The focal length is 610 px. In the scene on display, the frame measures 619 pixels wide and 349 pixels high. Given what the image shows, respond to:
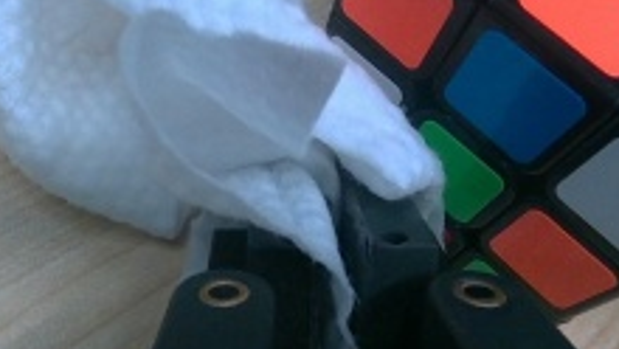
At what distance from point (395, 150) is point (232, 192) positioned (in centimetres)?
2.2

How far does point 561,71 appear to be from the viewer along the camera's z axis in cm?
7.1

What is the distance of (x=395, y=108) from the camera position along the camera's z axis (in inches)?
3.30

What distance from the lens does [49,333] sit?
0.312 feet

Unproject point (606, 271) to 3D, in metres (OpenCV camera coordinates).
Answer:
(0.039, 0.013, 0.083)

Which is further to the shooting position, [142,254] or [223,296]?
[142,254]

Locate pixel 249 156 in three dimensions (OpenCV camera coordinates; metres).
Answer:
(-0.008, -0.002, 0.079)

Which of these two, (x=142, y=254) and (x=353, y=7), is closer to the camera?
(x=353, y=7)

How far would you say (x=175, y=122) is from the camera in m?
0.08

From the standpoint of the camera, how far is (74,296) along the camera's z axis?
0.10m

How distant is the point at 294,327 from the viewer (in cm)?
7.5

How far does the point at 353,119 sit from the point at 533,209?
28 mm

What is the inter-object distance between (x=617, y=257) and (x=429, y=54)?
0.04 m

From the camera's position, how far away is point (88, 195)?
9.0cm

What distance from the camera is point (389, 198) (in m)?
0.08

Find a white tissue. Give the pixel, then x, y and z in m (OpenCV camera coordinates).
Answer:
(144, 94), at (-0.021, -0.010, 0.076)
